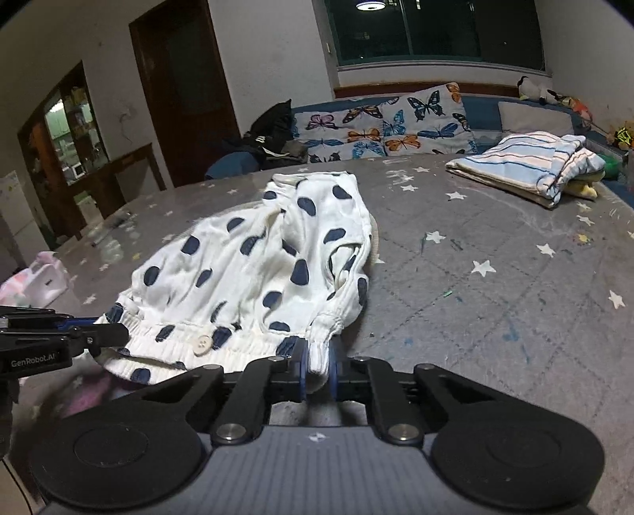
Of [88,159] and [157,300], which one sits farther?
[88,159]

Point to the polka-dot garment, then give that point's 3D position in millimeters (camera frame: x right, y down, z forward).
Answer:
(258,269), at (-45, -5, 228)

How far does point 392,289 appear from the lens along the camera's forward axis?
0.24 m

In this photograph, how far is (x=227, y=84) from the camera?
1888 mm

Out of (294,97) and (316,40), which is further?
(294,97)

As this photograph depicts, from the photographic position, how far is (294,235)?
0.787 ft

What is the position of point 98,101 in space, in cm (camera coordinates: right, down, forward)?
(-226.8, -182.5, 205.5)

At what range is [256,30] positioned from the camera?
1578 mm

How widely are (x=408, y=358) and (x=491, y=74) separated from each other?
2772mm

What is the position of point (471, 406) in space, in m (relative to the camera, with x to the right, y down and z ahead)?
(0.038, 0.032, 0.060)

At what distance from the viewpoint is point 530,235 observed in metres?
0.26

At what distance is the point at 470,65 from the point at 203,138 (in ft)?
8.05

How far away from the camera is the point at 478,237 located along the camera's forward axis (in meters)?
0.28

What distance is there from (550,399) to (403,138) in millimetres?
1800

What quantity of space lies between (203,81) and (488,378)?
2.81 meters

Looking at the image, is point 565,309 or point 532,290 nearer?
point 565,309

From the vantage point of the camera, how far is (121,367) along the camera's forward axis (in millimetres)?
196

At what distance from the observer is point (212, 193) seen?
57.0cm

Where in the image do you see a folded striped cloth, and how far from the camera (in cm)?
(527, 170), 32.1 cm
